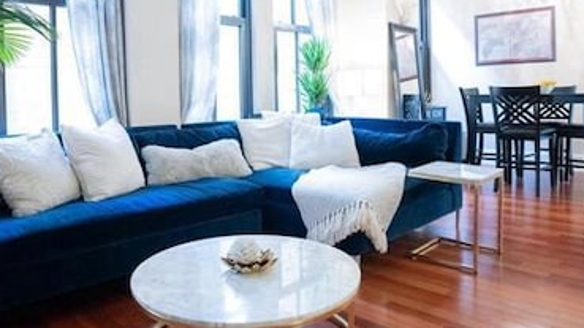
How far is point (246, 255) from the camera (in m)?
1.771
